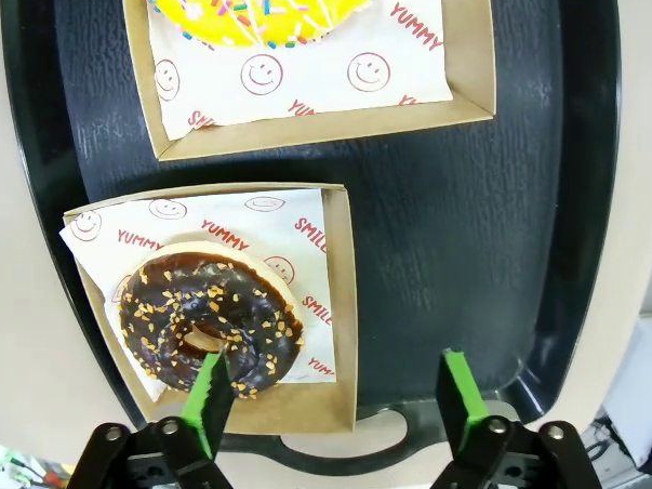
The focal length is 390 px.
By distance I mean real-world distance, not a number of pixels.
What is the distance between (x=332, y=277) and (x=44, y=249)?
18.4 centimetres

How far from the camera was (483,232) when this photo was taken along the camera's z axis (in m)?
0.19

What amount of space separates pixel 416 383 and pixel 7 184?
0.965 ft

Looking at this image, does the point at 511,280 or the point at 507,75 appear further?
the point at 511,280

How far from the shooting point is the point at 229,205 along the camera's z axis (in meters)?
0.16

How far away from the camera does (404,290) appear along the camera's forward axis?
20.8 centimetres

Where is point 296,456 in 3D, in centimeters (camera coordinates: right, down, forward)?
(-2.0, 14.0, 23.5)

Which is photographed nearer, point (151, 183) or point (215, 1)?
point (215, 1)

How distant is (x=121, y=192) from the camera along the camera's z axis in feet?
0.61

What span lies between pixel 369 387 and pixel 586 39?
23.4cm

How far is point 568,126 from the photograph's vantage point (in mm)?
164

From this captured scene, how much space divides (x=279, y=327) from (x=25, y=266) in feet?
0.62

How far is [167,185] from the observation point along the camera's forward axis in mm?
183

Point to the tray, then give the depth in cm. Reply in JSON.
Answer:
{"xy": [520, 202], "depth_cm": 18.5}

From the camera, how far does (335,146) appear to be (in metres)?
0.17

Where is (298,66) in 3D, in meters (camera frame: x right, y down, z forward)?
(-0.011, -0.073, 0.149)

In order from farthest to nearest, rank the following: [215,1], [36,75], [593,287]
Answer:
[593,287], [36,75], [215,1]

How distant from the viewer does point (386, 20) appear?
0.14m
